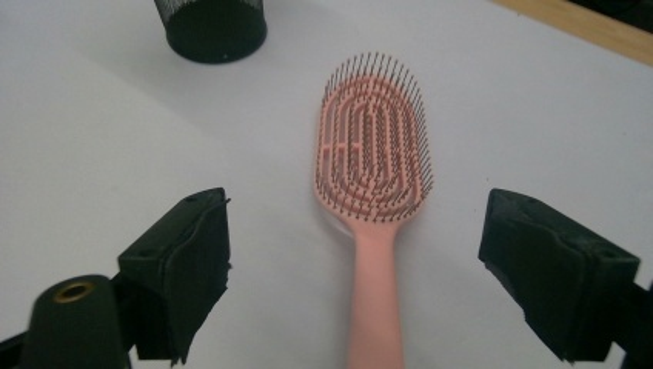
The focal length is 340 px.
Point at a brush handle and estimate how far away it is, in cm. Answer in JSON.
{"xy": [375, 328], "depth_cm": 15.5}
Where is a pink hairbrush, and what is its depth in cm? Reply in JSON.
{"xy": [373, 186], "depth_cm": 20.4}
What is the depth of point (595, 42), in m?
0.346
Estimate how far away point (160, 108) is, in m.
0.243
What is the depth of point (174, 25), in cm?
25.5
